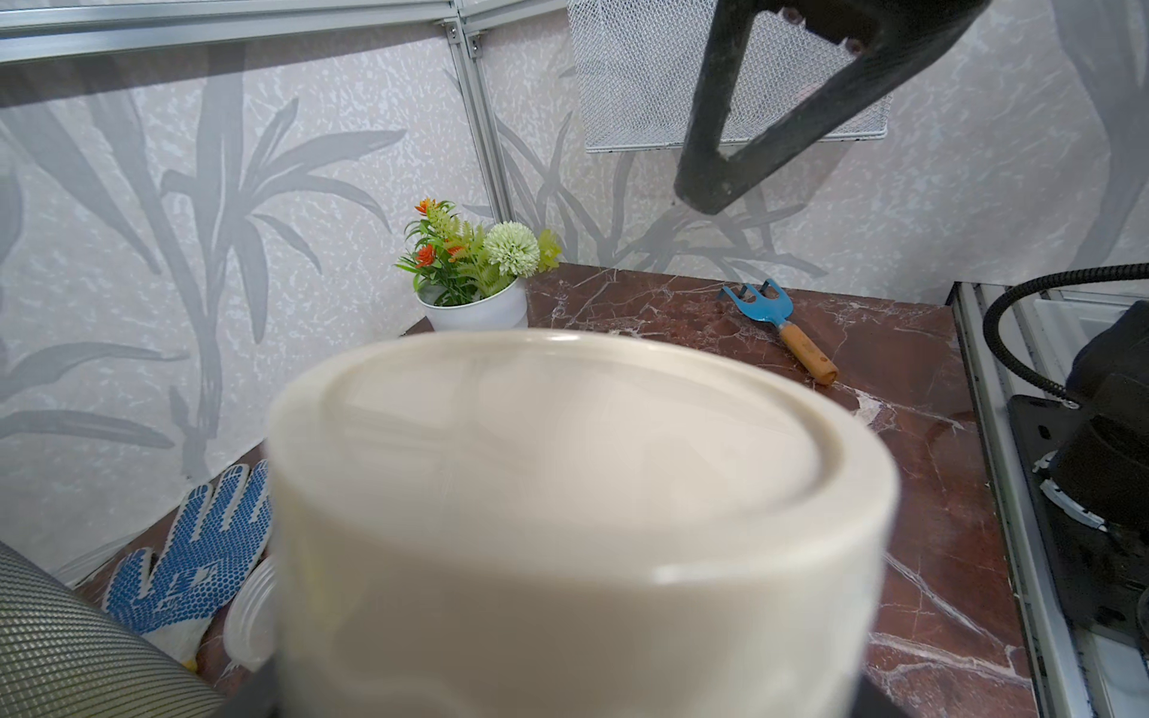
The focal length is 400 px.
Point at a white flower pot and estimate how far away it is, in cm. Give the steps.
Pixel: (497, 312)
Endpoints: (424, 311), (526, 302)
Apparent size = √((526 - 424)² + (311 - 302)²) = 102 px
True size ≈ 11.6 cm
Depth = focal length × true size / apparent size = 400 × 11.6 / 102 = 45.5 cm
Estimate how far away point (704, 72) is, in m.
0.119
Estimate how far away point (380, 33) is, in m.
0.572
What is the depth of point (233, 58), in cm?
44.2
